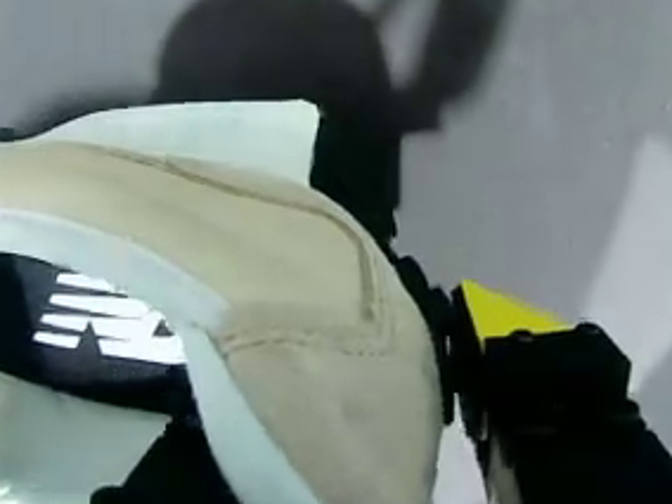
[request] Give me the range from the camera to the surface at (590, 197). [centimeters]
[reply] 17.8 centimeters
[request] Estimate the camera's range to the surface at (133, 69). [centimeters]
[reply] 13.8 centimeters
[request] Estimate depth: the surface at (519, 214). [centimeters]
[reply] 17.6 centimeters
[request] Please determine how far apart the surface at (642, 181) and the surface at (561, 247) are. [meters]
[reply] 0.046 meters
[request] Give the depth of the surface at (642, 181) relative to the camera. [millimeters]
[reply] 180 millimeters
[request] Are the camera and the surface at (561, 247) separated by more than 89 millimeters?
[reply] Yes
